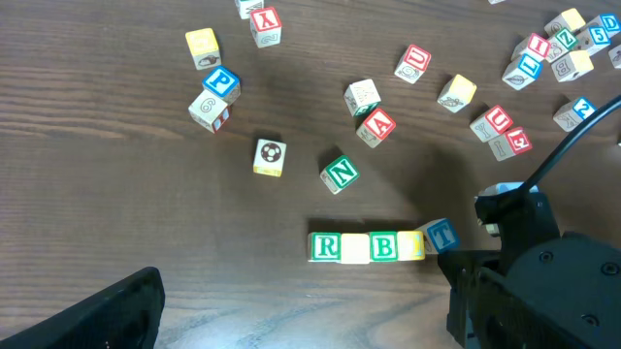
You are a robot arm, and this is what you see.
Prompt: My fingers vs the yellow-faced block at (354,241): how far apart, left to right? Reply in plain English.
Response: 4.4 cm right to line up with the yellow-faced block at (354,241).

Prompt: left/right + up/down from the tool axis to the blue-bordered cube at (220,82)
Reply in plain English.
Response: 9.9 cm left and 1.2 cm up, then it's aligned.

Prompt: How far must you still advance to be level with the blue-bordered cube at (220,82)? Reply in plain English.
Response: Roughly 27.8 cm ahead of the tips.

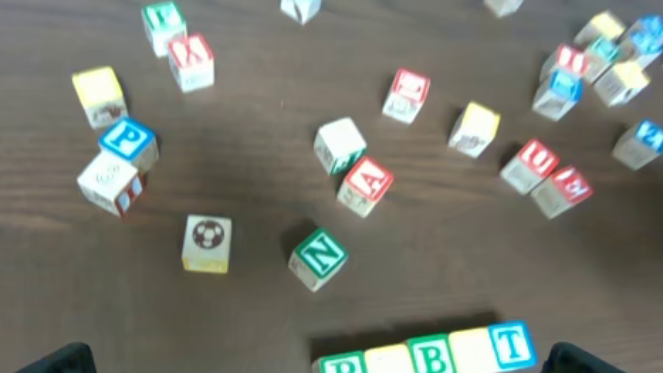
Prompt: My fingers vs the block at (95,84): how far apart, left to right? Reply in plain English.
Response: 16.6 cm left to line up with the block at (95,84).

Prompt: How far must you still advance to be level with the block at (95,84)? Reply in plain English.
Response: Roughly 28.3 cm ahead of the tips.

